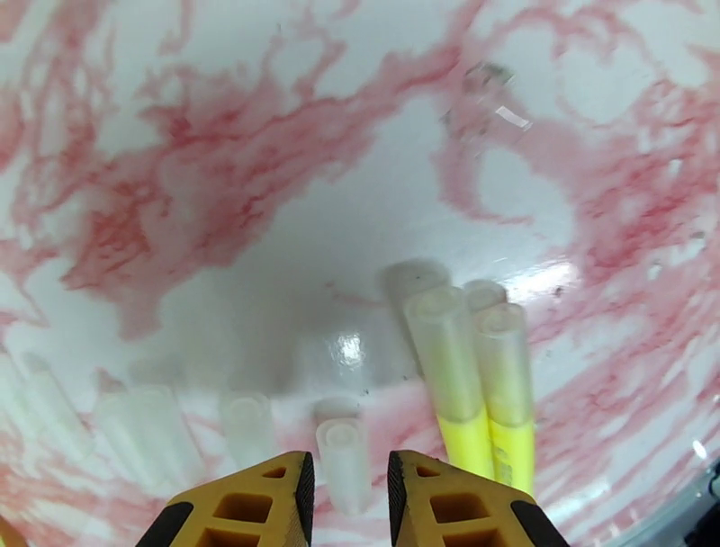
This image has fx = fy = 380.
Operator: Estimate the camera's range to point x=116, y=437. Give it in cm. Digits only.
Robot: 11.4
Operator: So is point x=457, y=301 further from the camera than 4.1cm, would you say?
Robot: yes
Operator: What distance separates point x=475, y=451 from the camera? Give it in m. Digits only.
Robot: 0.105
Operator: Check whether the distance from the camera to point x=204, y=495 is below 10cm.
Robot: yes
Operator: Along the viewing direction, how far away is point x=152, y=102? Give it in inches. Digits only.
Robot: 2.9
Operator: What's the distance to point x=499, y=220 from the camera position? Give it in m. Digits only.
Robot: 0.089
